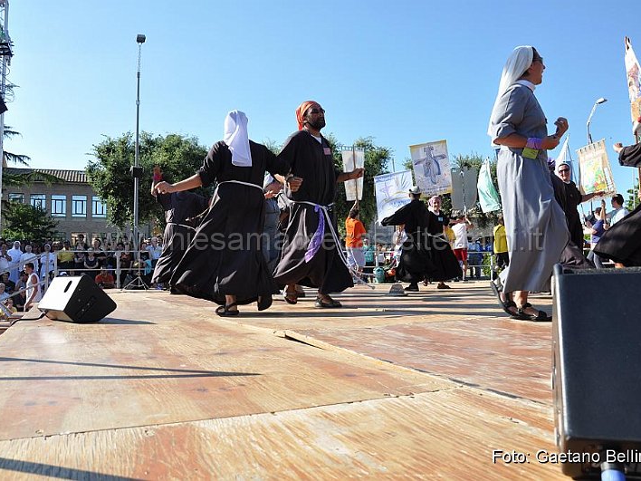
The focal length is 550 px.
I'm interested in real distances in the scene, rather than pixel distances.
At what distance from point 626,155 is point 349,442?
4557 millimetres

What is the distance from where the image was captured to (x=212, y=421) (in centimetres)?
138

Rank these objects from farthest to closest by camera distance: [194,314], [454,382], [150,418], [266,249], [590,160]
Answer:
[590,160] → [266,249] → [194,314] → [454,382] → [150,418]

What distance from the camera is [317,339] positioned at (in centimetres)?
270

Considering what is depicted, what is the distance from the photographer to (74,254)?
60.5 feet

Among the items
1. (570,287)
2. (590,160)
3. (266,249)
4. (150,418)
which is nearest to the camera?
(570,287)

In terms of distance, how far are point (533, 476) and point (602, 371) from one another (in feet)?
0.93

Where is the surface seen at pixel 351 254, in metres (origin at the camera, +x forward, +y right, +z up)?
(12.54, 0.70, -0.33)

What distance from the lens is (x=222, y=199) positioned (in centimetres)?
515

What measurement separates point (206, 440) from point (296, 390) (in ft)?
1.61

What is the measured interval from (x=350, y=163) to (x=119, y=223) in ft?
63.1

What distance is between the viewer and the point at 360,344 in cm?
254

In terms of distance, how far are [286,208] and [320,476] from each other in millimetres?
6618

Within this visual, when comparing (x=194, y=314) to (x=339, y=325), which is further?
(x=194, y=314)

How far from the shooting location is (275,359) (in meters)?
2.29

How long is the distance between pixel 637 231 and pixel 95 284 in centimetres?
428

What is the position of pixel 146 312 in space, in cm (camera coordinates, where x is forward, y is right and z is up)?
(496, -157, -65)

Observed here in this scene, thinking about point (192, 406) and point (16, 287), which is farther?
point (16, 287)

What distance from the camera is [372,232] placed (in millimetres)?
44372

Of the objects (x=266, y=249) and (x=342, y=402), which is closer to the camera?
(x=342, y=402)

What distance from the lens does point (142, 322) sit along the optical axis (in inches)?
162

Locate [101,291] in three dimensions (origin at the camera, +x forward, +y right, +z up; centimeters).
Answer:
(444, -177, -41)

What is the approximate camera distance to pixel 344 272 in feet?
18.3
